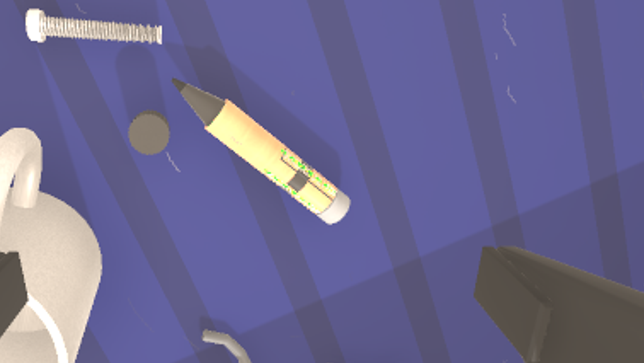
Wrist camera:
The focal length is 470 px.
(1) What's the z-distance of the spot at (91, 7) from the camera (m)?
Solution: 0.190 m
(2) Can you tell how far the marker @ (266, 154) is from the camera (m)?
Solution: 0.213 m
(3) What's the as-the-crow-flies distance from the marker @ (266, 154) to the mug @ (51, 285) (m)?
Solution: 0.105 m
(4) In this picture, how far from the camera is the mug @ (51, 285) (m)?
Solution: 0.148 m
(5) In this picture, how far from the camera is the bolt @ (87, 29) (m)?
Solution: 0.184 m
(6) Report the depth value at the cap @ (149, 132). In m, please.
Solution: 0.194 m
